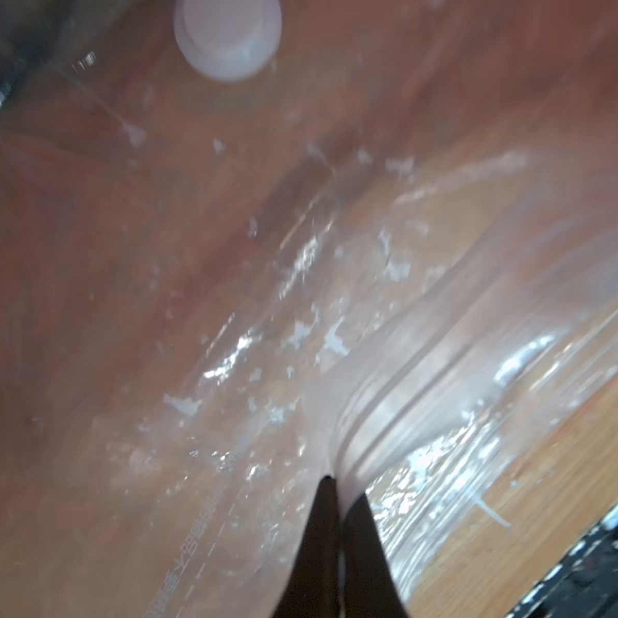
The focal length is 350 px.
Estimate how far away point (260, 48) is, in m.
0.185
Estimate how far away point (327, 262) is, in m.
0.195
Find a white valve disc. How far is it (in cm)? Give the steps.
Location: (227, 37)
Edges: (176, 41), (279, 41)
Size in the image = 279 - 176 = 103 px
Physical size ≈ 5.4 cm
Depth = focal length × physical size / size in the image = 350 × 5.4 / 103 = 18.3 cm
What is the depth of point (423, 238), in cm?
19.8
